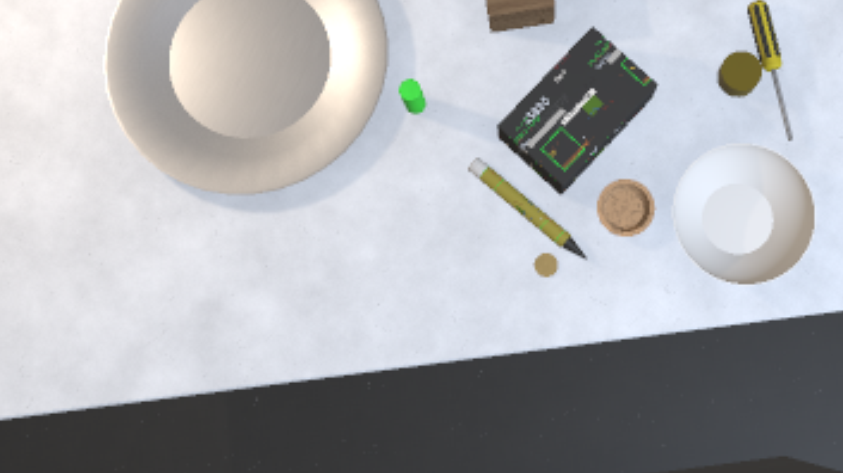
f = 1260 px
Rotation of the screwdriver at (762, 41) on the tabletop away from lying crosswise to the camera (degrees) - 79 deg
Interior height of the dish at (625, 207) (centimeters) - 1.1 centimetres
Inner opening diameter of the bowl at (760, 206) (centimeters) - 12.6 centimetres
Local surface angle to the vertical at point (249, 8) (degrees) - 90 deg
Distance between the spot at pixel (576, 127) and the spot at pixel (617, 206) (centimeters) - 9.3 centimetres
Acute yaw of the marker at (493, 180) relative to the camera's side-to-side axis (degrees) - 41 deg
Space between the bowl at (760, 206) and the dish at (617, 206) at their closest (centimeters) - 2.2 centimetres
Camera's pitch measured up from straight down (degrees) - 8 deg
